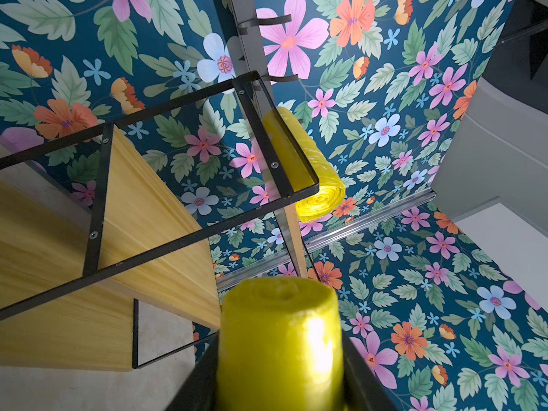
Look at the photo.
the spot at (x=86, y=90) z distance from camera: 374 mm
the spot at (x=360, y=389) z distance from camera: 65 mm
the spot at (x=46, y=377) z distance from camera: 300 mm
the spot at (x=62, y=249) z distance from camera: 371 mm
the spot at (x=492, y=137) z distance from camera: 1566 mm
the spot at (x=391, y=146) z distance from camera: 648 mm
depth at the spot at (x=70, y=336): 336 mm
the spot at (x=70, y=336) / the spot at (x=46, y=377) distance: 47 mm
